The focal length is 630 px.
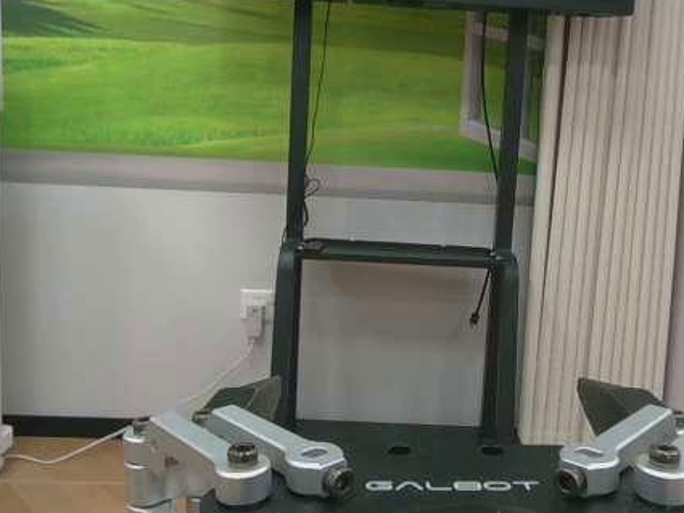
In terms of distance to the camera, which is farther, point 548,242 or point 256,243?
point 256,243

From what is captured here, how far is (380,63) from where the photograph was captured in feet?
5.28

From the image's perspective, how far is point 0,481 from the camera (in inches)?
60.84

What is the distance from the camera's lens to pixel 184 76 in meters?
1.62

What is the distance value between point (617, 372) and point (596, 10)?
0.89 metres

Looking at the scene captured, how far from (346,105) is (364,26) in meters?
0.20

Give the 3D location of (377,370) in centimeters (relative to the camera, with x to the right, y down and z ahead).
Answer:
(10.0, 31.4, 173.7)

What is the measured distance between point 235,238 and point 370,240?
0.35m

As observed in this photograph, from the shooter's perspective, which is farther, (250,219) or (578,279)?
(250,219)

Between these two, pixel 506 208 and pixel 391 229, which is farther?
pixel 391 229

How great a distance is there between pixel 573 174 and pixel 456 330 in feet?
1.72

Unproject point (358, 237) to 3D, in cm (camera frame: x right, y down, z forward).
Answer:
(4.5, -5.2, 168.4)

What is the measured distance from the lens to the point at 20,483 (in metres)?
1.54

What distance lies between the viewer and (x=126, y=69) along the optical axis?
1.63 metres

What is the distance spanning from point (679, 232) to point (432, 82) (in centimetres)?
74.5

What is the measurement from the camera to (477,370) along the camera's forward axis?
1733mm

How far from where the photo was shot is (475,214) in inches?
65.56

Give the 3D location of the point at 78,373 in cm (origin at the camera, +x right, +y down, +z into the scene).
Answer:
(-70.3, 31.5, 175.8)

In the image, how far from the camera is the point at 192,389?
175.5 centimetres

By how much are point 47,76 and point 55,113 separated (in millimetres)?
92

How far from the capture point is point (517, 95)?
1.47 metres
